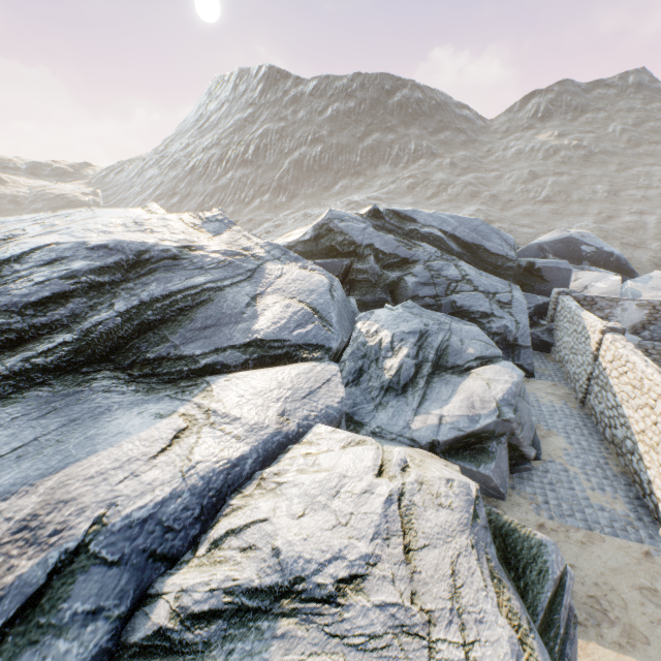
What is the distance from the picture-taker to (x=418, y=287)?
15.5 m

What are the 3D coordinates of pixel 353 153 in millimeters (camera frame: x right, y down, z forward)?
(5621, -42842, 79938)

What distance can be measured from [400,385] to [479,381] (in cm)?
243

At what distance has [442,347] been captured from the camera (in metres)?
11.6

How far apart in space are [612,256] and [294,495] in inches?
1134

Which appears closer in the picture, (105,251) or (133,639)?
(133,639)

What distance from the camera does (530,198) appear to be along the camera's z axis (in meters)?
57.8

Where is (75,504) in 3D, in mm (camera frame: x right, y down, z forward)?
(-3695, 2526, 4797)

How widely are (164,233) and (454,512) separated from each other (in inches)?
476

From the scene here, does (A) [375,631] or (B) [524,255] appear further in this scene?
(B) [524,255]

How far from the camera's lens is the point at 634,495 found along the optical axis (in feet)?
28.4

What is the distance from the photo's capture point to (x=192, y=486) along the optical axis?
17.2 ft

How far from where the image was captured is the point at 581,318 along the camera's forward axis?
45.4 feet

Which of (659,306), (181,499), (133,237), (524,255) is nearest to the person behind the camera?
(181,499)

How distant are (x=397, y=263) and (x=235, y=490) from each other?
13.9 m

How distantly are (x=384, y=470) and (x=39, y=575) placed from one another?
454cm

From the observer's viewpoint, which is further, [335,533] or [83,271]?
[83,271]

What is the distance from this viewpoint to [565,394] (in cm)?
1351

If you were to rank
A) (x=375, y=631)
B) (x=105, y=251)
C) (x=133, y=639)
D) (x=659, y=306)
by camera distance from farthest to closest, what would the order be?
(x=659, y=306)
(x=105, y=251)
(x=133, y=639)
(x=375, y=631)

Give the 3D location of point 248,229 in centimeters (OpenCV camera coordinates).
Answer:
(-1601, -1963, 6444)

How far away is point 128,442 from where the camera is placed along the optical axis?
5930mm

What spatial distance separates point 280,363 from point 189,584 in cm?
543

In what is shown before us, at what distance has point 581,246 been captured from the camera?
24.1m
